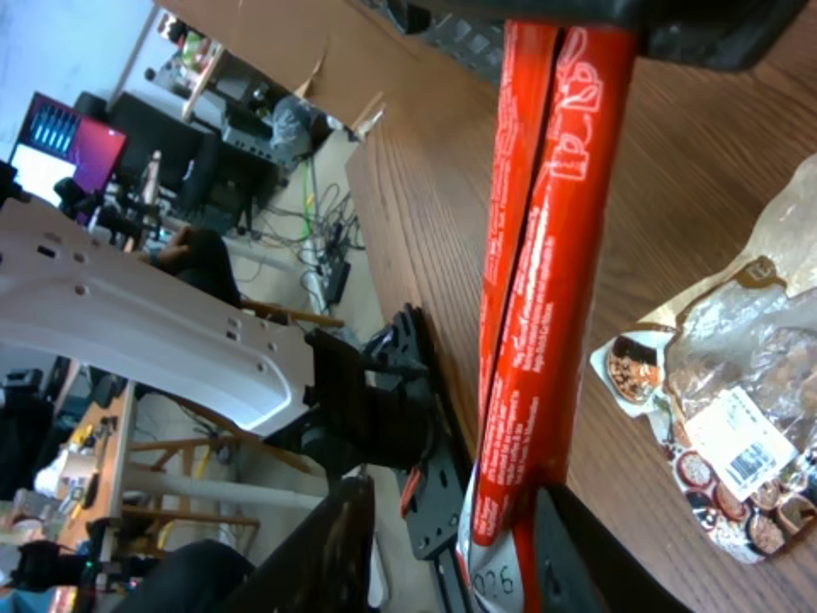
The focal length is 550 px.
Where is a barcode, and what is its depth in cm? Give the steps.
Position in the image: (753, 460)
Opposite edges: (734, 478), (766, 452)
Size in the image = sqrt((766 - 734)**2 + (478 - 452)**2) = 41 px
Actual size ~ 2.1 cm
Depth = focal length * actual size / size in the image = 550 * 2.1 / 41 = 28.2 cm
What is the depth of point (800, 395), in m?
0.282
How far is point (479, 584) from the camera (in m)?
0.106
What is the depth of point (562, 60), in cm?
7.0
